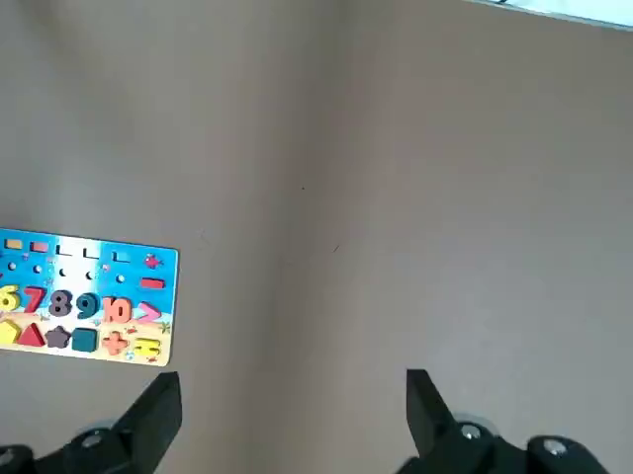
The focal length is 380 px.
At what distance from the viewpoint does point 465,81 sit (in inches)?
21.75

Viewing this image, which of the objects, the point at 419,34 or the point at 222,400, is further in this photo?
the point at 222,400

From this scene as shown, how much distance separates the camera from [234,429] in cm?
58.7

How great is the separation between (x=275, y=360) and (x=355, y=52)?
469 mm

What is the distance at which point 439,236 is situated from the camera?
56.9 centimetres

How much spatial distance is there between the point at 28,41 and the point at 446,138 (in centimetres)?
61.0

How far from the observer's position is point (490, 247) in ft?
1.877

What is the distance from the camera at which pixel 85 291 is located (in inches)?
22.05

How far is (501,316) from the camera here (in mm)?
581

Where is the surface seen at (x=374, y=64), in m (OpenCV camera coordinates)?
(0.081, -0.251, 0.548)

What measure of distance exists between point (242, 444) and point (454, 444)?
586mm

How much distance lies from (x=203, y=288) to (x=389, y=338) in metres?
0.289

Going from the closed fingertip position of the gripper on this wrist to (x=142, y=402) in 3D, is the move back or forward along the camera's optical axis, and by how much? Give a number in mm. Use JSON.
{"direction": "back", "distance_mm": 43}

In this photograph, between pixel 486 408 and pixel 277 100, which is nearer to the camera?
pixel 277 100

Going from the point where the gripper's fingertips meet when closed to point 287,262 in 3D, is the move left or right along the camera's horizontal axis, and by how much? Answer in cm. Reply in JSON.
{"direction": "left", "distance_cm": 3.7}

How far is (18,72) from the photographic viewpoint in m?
0.539

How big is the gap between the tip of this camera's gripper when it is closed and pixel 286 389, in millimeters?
464

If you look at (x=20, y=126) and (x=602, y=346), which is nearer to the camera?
(x=20, y=126)

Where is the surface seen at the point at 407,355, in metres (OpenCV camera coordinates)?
(0.137, 0.177, 0.582)

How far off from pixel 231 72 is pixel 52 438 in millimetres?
616

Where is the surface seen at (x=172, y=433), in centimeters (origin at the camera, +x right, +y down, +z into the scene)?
(-4.9, 6.6, 12.9)

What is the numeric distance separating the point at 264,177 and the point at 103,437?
1.583ft

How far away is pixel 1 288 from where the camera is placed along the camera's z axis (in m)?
0.556

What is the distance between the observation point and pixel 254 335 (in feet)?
1.887

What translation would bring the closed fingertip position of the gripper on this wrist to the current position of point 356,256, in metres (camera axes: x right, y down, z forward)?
(0.066, -0.029, 0.413)
